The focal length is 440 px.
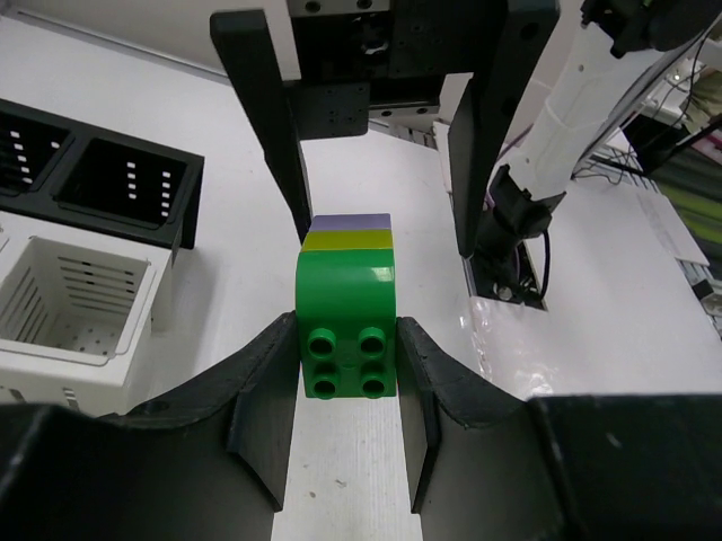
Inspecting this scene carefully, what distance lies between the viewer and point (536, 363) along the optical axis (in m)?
0.57

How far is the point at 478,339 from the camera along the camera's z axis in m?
0.56

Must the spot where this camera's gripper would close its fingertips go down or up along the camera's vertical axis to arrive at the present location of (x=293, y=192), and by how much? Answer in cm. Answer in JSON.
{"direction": "up", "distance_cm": 5.6}

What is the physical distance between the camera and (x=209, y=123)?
61.2 centimetres

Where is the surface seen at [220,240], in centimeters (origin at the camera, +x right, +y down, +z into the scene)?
(-16.5, -4.1, 50.5)

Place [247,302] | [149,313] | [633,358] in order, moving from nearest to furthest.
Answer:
[149,313]
[247,302]
[633,358]

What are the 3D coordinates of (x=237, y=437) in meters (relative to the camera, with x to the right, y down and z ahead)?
(-0.022, 0.028, 0.077)

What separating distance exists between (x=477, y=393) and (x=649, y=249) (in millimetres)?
937

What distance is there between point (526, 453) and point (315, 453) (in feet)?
1.32

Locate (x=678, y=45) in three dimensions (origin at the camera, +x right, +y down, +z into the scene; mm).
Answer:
(256, -188, 356)

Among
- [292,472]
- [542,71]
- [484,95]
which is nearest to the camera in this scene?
[484,95]

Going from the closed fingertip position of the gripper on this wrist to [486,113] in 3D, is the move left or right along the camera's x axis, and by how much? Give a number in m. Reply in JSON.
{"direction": "right", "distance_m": 0.059}

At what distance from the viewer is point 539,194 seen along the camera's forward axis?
0.53m

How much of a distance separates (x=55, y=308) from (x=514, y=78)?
1.223 feet

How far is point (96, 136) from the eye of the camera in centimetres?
35.9

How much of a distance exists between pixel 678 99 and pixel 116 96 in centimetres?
148.9

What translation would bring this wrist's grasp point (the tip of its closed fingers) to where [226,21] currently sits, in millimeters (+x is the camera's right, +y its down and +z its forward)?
(-42, -105, 3)

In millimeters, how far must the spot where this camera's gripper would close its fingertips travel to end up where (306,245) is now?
31

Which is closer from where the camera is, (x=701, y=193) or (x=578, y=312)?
(x=578, y=312)

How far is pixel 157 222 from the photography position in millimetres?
447

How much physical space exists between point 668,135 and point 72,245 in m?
1.69

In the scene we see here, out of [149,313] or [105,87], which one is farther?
[105,87]

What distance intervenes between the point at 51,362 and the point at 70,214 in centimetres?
11.4

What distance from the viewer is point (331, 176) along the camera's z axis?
25.22 inches

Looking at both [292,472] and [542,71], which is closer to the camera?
[292,472]

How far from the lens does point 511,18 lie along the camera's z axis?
158 mm

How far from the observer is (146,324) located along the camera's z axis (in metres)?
0.29
